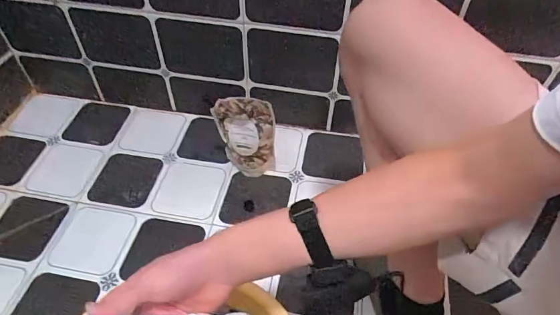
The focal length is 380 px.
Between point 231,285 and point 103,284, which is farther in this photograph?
point 103,284

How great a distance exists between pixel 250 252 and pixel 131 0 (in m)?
0.683

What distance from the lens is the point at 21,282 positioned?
70.6cm

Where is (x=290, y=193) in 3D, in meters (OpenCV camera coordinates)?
(0.022, 0.077, 0.830)

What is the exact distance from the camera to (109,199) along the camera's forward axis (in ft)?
2.709

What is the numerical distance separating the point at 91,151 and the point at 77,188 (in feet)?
0.344

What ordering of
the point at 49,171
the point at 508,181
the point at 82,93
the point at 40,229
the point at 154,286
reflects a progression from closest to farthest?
the point at 508,181, the point at 154,286, the point at 40,229, the point at 49,171, the point at 82,93

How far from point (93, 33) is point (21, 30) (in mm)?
185

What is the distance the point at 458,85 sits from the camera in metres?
0.528

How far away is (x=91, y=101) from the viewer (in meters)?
1.004

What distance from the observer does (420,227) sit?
13.53 inches

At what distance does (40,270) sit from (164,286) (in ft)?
1.654

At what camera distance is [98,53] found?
90.4 centimetres

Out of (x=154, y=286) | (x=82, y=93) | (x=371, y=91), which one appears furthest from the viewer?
(x=82, y=93)

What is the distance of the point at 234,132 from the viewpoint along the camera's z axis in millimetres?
778

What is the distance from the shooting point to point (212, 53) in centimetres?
83.8

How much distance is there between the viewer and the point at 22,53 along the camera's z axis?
3.079 ft

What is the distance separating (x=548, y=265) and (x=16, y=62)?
114.4 cm

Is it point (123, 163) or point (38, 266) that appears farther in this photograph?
point (123, 163)

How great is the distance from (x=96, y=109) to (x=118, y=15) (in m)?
0.301

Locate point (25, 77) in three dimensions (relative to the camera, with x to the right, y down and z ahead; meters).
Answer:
(-0.651, -0.204, 0.980)

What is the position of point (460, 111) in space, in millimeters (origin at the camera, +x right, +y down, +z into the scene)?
(257, -65, 548)

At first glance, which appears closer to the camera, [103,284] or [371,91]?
[371,91]
